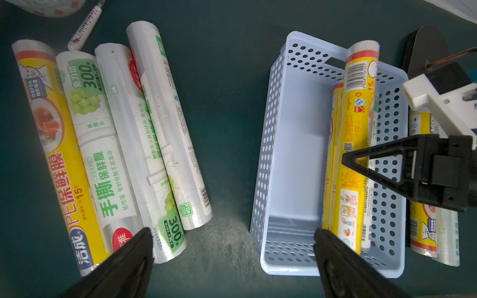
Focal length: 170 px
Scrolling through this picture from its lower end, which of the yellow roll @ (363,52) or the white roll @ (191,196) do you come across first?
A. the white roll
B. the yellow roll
A
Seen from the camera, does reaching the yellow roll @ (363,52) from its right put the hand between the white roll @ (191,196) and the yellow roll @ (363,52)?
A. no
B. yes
A
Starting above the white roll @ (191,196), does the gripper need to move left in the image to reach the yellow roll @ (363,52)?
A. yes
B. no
B
